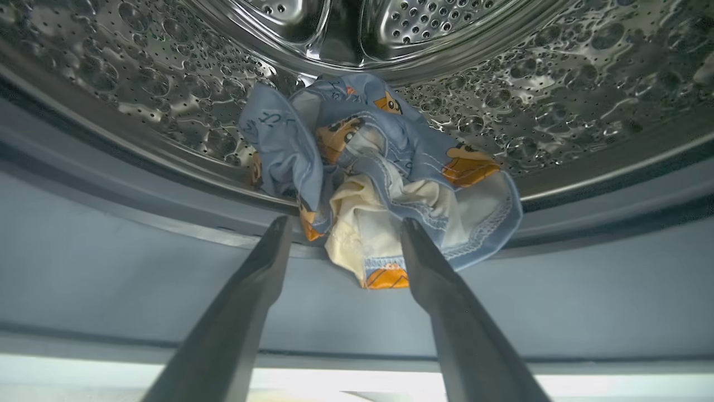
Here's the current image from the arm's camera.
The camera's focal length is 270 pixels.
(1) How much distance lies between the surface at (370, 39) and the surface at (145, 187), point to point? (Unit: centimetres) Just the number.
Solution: 31.8
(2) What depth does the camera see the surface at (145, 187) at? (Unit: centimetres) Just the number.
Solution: 14.0
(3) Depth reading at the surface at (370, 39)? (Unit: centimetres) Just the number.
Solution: 35.3
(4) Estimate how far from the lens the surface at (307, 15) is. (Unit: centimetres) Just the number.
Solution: 33.5
